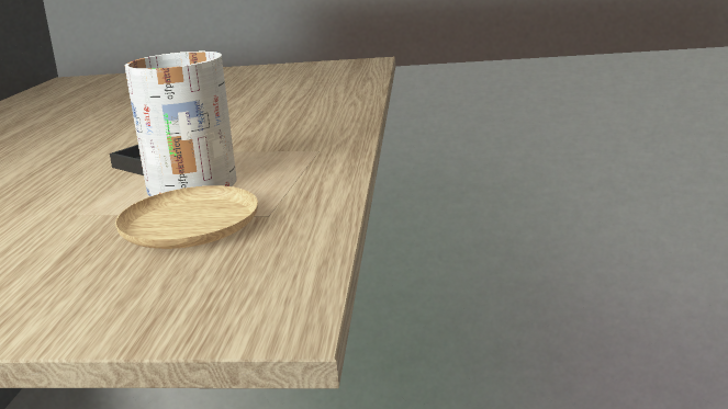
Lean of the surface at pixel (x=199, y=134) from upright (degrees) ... 0
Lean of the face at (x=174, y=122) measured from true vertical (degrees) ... 0
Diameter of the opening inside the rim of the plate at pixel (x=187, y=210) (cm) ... 16.9
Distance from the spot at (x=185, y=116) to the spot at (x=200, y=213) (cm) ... 13.0
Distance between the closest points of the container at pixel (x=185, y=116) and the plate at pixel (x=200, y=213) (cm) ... 0.8
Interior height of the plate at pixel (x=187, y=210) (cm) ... 1.5
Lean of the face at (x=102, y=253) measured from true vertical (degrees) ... 90
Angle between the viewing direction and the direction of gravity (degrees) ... 68
